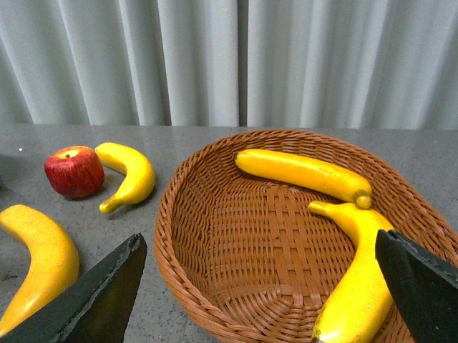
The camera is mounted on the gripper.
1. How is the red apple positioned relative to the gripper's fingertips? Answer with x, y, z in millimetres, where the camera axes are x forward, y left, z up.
(262, 207, 29)
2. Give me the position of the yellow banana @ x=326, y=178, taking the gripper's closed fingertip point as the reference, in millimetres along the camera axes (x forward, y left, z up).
(243, -110, 18)
